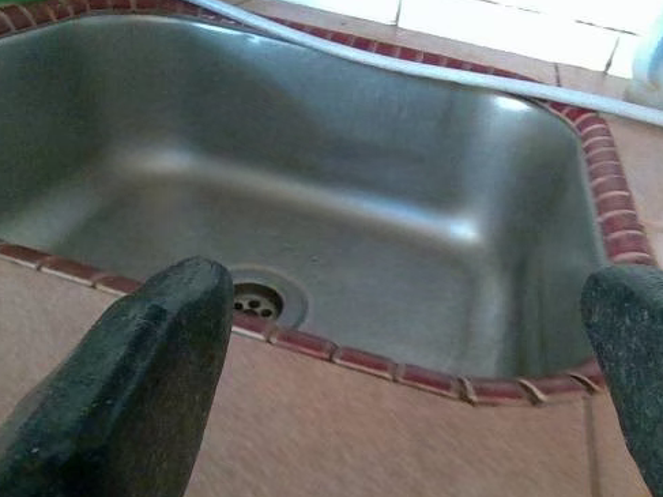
(1) Estimate the distance between the camera and the point at (575, 424). Use inches. Digits only.
Solution: 5.9
(2) Between the point at (283, 183) and the point at (531, 390), what's the distance? Use inches. Digits only.
Solution: 14.9
(3) the depth at the point at (531, 390)? Use inches. Digits only.
Solution: 6.3
(4) how far between the point at (575, 424) and the point at (226, 149)
Use inches. Digits only.
Solution: 16.6
(5) What depth would a depth sensor at the camera report for the point at (226, 149)? Use inches. Digits only.
Solution: 20.1
(6) Say whether the point at (430, 217) sits closer to the lens than the point at (236, 492) does.
Solution: Nope.
(7) distance camera the point at (83, 86)
Use inches. Digits only.
Solution: 17.5
(8) Give me the depth of the point at (283, 183). Use inches. Digits only.
Solution: 20.1
